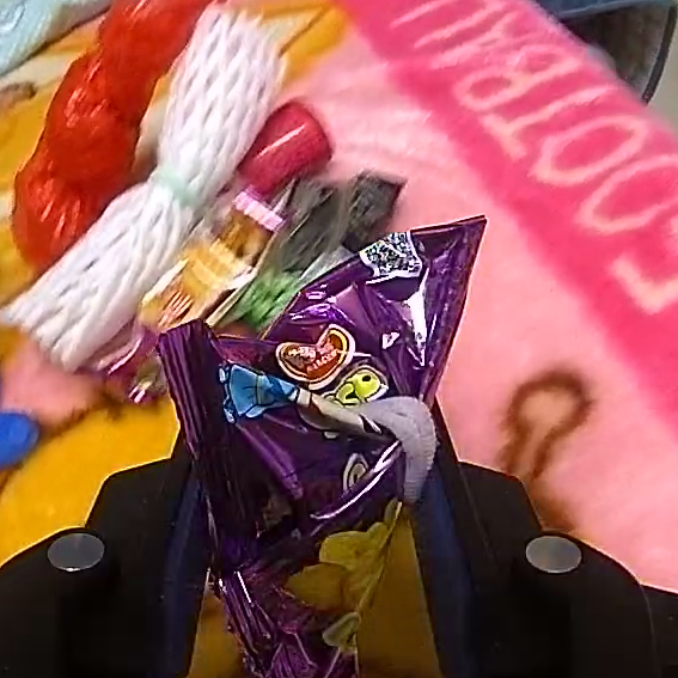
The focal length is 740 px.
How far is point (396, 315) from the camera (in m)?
0.103
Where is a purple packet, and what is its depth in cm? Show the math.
Position in the image: (309, 432)
Edges: (178, 413), (427, 469)
Size in the image = √((427 - 178)² + (469 - 413)²) = 255 px
Physical size ≈ 3.6 cm
Distance from the camera = focal length × physical size / size in the image = 740 × 3.6 / 255 = 10.4 cm
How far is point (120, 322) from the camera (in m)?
0.221
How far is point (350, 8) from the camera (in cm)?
39.2
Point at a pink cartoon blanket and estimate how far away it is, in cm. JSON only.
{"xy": [648, 362], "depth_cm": 18.7}
